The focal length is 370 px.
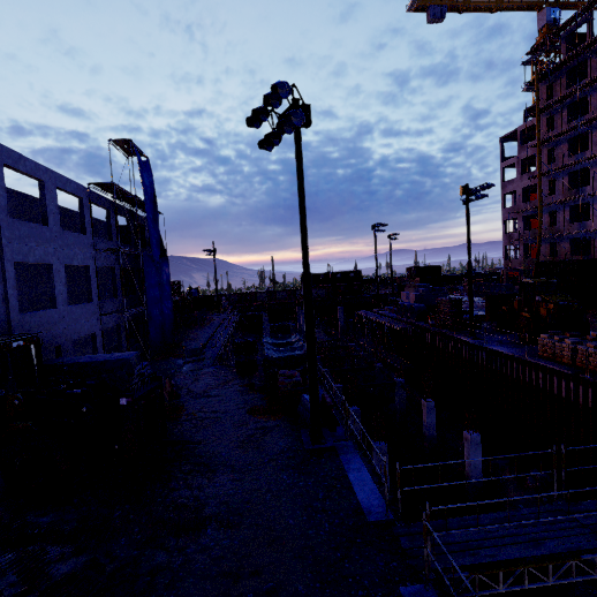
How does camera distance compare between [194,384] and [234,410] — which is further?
[194,384]

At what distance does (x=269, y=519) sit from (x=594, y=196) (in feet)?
167

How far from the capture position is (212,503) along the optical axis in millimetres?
9659

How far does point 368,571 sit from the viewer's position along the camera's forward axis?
23.9 feet

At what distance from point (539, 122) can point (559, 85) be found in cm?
475

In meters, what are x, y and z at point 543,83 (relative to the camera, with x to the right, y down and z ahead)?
(31.72, -27.93, 48.24)

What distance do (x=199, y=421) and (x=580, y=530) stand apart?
1259cm

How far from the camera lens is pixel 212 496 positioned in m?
9.96

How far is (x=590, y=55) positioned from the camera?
39.6 meters

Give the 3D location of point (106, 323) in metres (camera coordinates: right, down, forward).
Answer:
(-12.48, 1.60, 23.64)

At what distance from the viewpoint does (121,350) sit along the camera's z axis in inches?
1029

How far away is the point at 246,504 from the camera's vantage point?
9.54m

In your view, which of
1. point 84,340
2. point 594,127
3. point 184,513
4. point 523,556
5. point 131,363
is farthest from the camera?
point 594,127

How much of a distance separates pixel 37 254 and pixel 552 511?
20.6m

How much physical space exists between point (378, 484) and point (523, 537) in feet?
11.2

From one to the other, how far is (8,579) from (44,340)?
11503 millimetres

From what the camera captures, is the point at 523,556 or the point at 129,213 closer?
the point at 523,556

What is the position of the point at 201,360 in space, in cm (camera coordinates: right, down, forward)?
(-656, 412, 2461)

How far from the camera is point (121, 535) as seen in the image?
8547mm

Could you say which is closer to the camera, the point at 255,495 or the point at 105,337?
the point at 255,495

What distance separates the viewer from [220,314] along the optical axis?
5649 centimetres

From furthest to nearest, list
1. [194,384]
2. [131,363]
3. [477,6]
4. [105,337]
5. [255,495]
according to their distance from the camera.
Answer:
[477,6] → [105,337] → [194,384] → [131,363] → [255,495]

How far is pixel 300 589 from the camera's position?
6.86 meters
